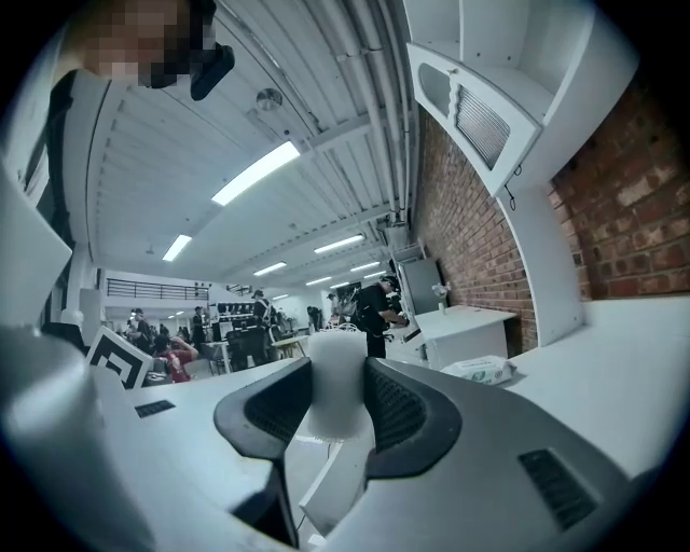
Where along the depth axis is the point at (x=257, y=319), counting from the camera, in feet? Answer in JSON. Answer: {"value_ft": 6.7}
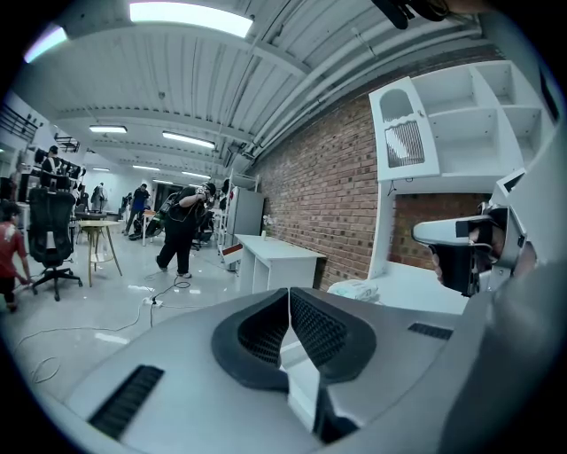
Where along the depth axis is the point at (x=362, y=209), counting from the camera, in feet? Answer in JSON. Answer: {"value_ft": 3.1}
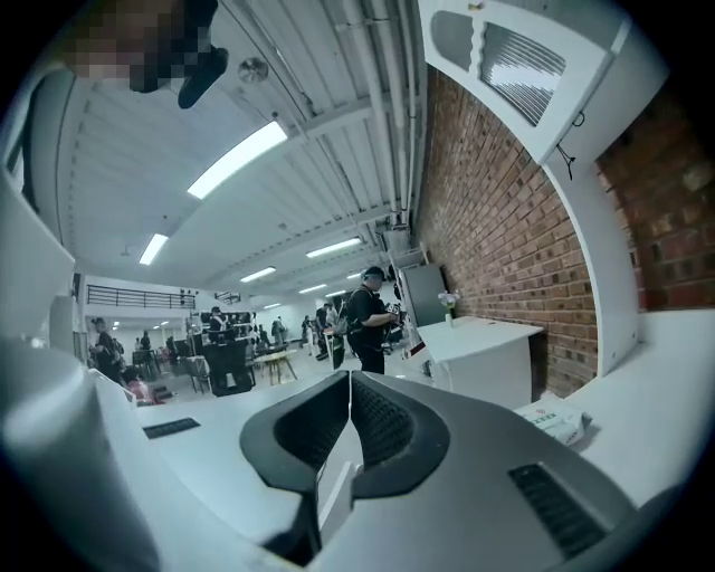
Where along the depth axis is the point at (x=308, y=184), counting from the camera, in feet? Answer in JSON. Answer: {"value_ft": 6.7}
